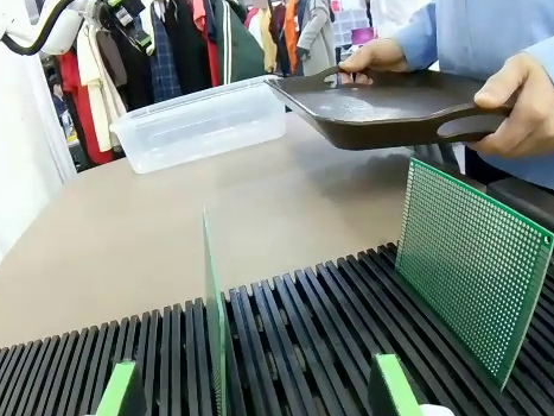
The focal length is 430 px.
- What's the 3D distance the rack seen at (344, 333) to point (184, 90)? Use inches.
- 71.3 in
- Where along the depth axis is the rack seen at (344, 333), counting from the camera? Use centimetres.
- 22.6 cm
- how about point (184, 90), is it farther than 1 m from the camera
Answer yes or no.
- yes
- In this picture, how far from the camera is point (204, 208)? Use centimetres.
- 52.2 cm
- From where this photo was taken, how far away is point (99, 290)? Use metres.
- 0.371 m
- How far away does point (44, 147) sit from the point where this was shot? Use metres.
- 1.846 m
